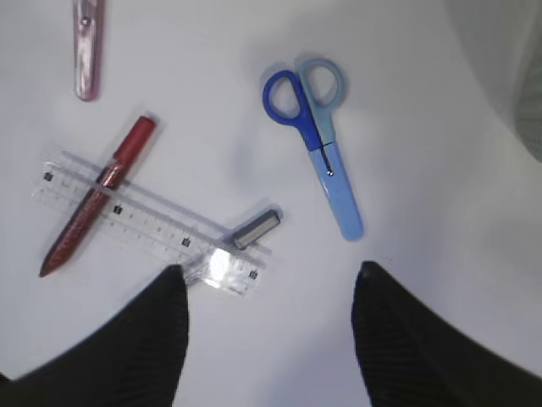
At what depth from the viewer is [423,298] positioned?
0.290 m

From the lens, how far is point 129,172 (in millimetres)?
288

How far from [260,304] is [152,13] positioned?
209mm

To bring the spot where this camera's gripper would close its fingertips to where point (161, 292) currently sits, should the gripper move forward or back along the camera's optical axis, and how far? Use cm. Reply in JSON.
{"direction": "back", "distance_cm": 2.3}

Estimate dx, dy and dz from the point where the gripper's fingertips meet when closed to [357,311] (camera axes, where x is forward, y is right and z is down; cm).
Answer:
(-0.7, 2.4, 0.8)

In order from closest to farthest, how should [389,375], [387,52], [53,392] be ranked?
[53,392], [389,375], [387,52]

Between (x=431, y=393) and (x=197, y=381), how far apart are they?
0.902ft

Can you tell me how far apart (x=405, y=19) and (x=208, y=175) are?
16.2cm

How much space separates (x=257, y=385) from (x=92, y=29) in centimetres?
27.2

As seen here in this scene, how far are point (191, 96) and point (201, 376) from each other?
202mm

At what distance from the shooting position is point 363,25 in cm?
26.5

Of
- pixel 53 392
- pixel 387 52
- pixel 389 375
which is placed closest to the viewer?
pixel 53 392

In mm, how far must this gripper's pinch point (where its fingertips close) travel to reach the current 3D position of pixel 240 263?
160

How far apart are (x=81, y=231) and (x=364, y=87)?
213mm

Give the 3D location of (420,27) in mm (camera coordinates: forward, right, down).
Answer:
(263, 93, -100)

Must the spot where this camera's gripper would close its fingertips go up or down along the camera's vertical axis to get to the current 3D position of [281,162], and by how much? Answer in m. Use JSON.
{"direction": "up", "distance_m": 0.042}

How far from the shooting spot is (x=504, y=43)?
262 mm

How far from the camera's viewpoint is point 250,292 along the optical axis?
29.5 cm

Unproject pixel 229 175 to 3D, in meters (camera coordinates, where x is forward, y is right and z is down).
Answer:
(0.284, -0.030, -0.008)

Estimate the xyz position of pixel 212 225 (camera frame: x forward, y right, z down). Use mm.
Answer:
(290, -42, 27)

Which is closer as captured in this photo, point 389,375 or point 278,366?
point 389,375

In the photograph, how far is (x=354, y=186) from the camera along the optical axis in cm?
28.0

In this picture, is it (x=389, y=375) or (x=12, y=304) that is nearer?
(x=389, y=375)

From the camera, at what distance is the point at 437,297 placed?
0.289m

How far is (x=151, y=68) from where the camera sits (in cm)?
27.7

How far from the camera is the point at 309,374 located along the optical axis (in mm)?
303
